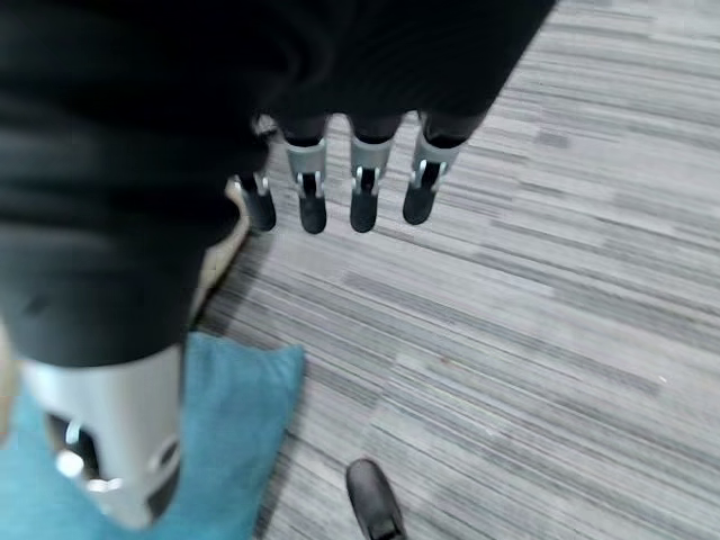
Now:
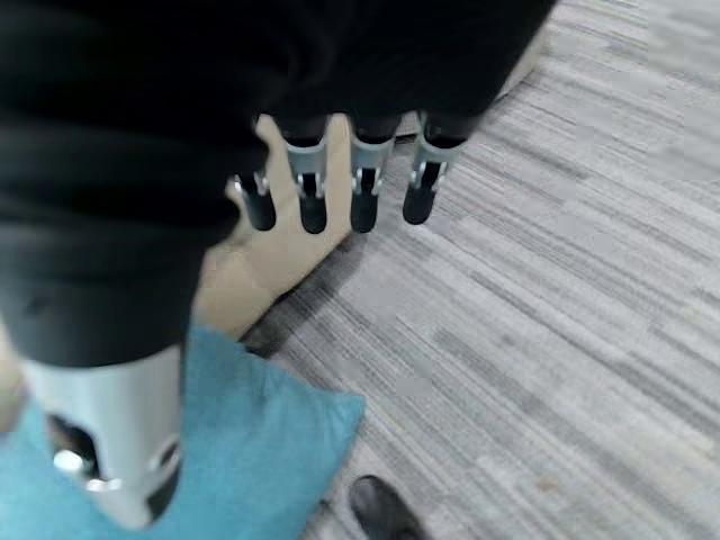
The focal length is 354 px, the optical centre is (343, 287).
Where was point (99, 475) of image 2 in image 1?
on the gripper
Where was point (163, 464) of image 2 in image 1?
on the gripper
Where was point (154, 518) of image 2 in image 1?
on the gripper
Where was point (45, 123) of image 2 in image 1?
on the gripper
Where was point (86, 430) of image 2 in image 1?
on the gripper
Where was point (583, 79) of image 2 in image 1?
hidden
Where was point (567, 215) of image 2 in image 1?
hidden
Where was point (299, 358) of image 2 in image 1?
[242, 334]
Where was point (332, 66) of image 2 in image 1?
on the gripper
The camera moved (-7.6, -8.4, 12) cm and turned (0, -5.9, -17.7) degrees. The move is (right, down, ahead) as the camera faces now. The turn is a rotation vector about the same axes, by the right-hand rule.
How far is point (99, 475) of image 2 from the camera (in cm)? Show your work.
In image 1: it moves with the camera, so can't triangulate
Estimated depth ≈ 6.4 cm
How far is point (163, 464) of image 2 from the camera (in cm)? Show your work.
In image 1: it moves with the camera, so can't triangulate
Estimated depth ≈ 7.1 cm
